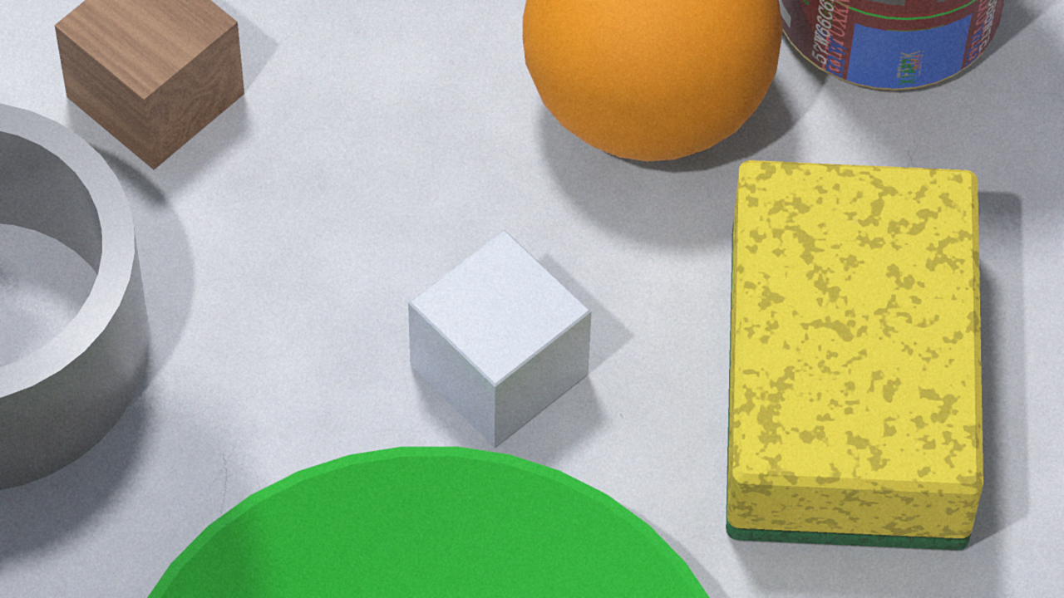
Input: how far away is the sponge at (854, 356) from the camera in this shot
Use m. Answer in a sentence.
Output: The image puts the sponge at (854, 356) at a depth of 0.972 meters.
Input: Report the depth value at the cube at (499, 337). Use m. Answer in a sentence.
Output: From where the picture was taken, the cube at (499, 337) is about 0.974 meters away.
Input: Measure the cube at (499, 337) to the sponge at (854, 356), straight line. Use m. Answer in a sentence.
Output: The cube at (499, 337) and the sponge at (854, 356) sit about 0.093 meters from each other.
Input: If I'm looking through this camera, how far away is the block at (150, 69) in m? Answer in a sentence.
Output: From the lens, the block at (150, 69) is about 1.014 meters away.
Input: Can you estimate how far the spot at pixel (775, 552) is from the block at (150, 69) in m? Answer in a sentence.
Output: The actual distance between the block at (150, 69) and the spot at pixel (775, 552) is close to 0.214 meters.
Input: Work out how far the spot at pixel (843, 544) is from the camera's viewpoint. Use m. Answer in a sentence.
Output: The range from the camera to the spot at pixel (843, 544) is 0.981 meters.
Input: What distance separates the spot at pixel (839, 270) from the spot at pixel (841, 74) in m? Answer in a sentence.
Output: A straight line from the spot at pixel (839, 270) to the spot at pixel (841, 74) would be 0.086 meters long.
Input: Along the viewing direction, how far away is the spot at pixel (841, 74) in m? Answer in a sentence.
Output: The z-distance from the camera to the spot at pixel (841, 74) is 1.051 meters.
